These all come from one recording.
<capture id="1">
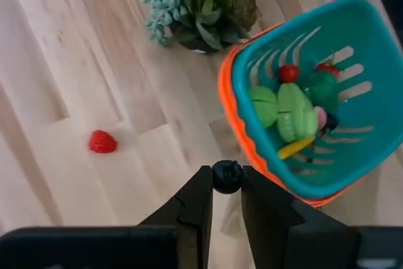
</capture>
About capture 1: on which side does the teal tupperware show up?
Right.
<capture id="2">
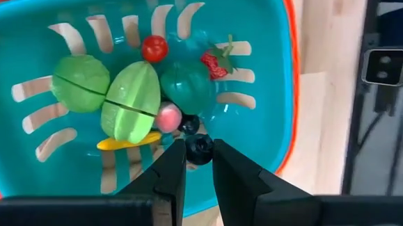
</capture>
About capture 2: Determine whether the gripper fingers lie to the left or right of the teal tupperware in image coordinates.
Right.
